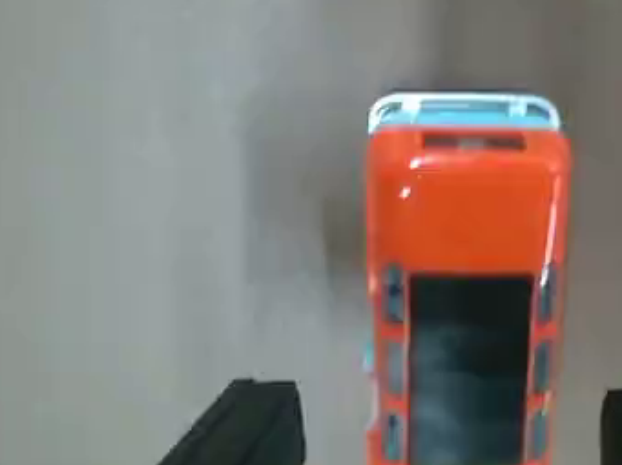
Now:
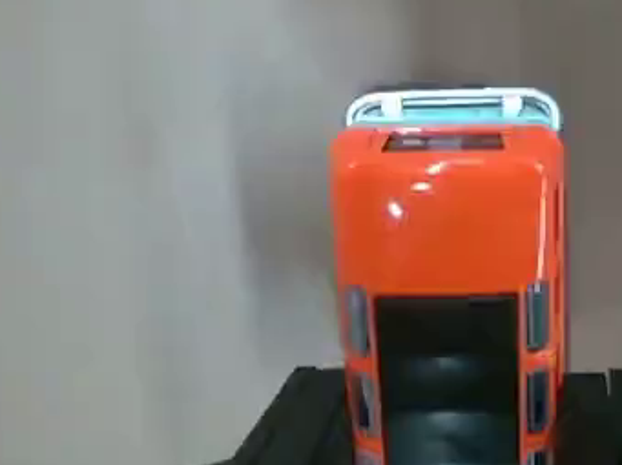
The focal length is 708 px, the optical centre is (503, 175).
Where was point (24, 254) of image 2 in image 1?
[80, 353]
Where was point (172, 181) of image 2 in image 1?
[212, 300]
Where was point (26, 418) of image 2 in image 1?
out of view
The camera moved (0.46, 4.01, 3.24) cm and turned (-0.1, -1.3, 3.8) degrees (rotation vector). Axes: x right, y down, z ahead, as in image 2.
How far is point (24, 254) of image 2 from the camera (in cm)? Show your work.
Same point in image 1: (80, 353)
Lens distortion: small
Corrected for the turn = (80, 353) rotated by (0.1, 1.3, -3.8) degrees = (114, 376)
Shift in y = 376 - 254 = 122 px
Pixels from centre = 376 - 175 = 201 px
Depth = (focal length × move down - pixels from centre × move ahead) / shift = (708 × 4.01 - 201 × 3.24) / 122 = (2839.08 - 651.24) / 122 = 2187.84 / 122 = 17.9 cm
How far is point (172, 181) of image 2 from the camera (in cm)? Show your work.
Same point in image 1: (212, 300)
Lens distortion: small
Corrected for the turn = (212, 300) rotated by (0.1, 1.3, -3.8) degrees = (239, 316)
Shift in y = 316 - 181 = 135 px
Pixels from centre = 316 - 175 = 141 px
Depth = (focal length × move down - pixels from centre × move ahead) / shift = (708 × 4.01 - 141 × 3.24) / 135 = (2839.08 - 456.84) / 135 = 2382.24 / 135 = 17.6 cm
